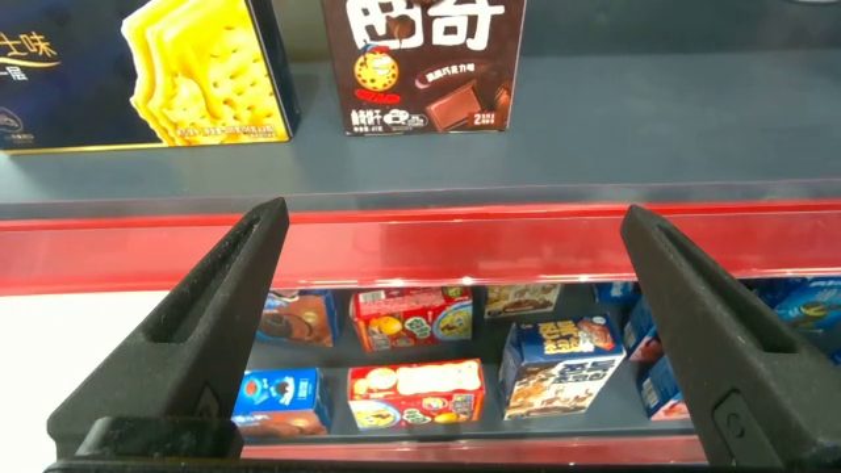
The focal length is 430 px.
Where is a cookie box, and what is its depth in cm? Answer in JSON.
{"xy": [421, 59], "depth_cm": 20.2}
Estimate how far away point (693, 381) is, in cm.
9.2
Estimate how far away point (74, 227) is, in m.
0.212
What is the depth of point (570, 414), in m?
0.560
